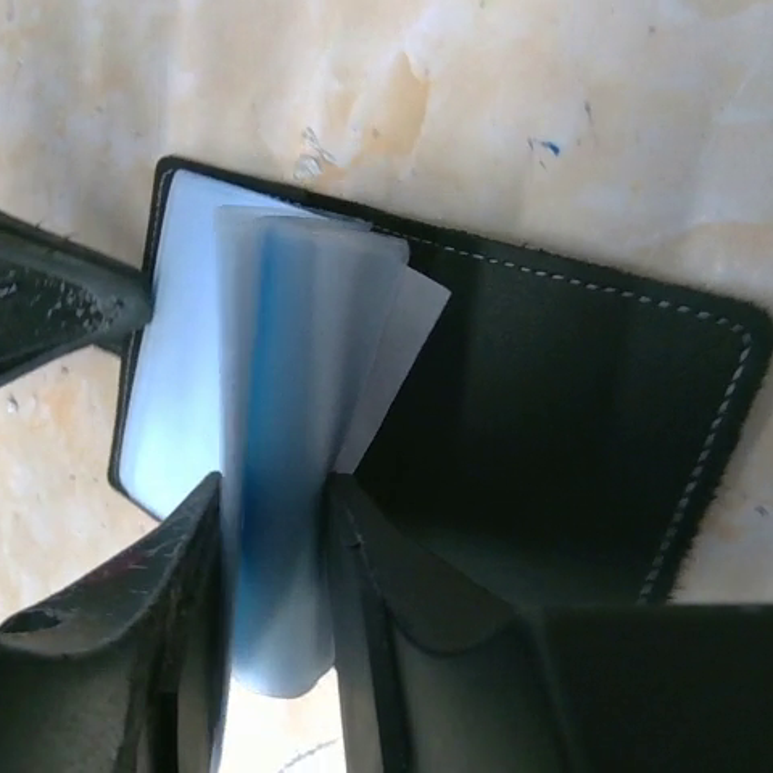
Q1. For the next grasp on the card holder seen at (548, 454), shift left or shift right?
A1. right

